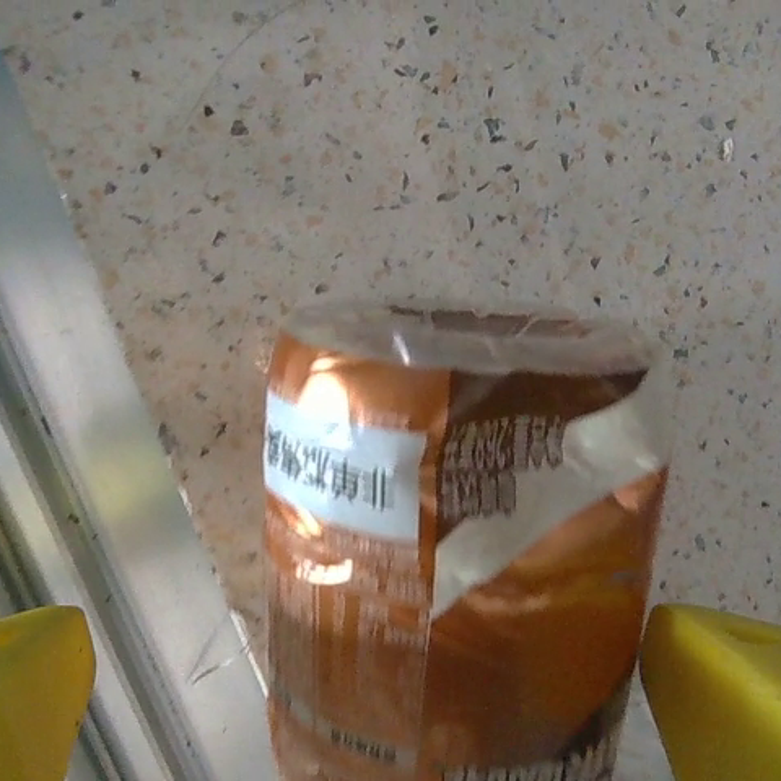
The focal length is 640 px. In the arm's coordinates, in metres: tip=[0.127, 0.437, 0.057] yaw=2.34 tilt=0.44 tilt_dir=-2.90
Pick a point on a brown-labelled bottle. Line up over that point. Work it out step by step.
Brown-labelled bottle: at (453, 536)
Spot straight below the gripper: (365, 633)
Gap right in the image ~ 0.007 m
Gap up in the image ~ 0.019 m
Image right, in the arm's axes = (cos(yaw), sin(yaw)) = (cos(2.34), sin(2.34)) = (-0.696, 0.718)
Image up, in the arm's axes = (-sin(yaw), cos(yaw)) = (-0.718, -0.696)
Move = gap right * image right + gap up * image up = 0.007 * (-0.696, 0.718) + 0.019 * (-0.718, -0.696) = (-0.019, -0.008) m
Goal = tip + move = (0.127, 0.437) + (-0.019, -0.008) = (0.108, 0.429) m
Distance to move = sqrt((-0.019)**2 + (-0.008)**2) = 0.021 m
Lined up already (within 0.02 m)? 0.021 >= 0.02, so no
